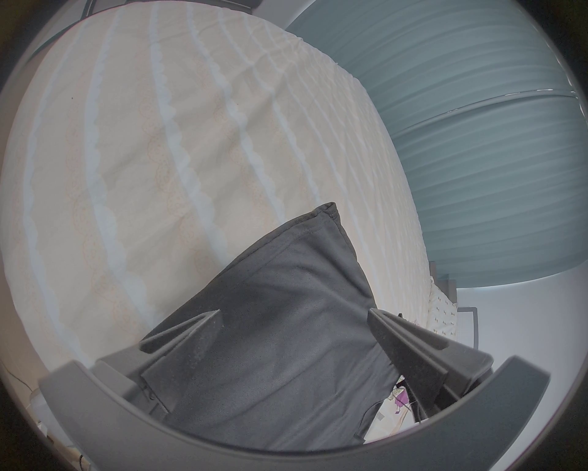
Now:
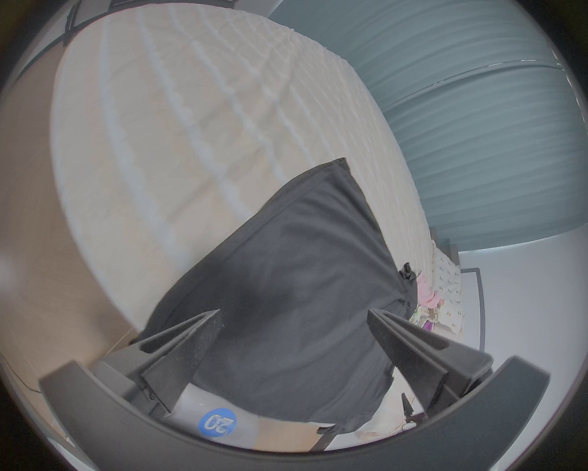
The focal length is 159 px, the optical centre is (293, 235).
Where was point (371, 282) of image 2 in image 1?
[348, 362]
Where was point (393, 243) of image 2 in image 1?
[388, 301]
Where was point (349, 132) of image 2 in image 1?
[350, 166]
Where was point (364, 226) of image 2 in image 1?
[350, 299]
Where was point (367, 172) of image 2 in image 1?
[367, 218]
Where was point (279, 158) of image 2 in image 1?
[224, 223]
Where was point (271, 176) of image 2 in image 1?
[205, 255]
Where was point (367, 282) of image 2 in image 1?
[343, 364]
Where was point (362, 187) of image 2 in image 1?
[357, 242]
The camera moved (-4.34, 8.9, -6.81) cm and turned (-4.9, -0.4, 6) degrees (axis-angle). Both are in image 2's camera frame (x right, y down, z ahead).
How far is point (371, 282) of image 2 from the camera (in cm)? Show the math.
In image 1: (348, 362)
Lens distortion: too large to triangulate
Depth ≈ 30.4 cm
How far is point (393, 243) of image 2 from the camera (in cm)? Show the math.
In image 1: (388, 301)
Lens distortion: too large to triangulate
Depth ≈ 43.6 cm
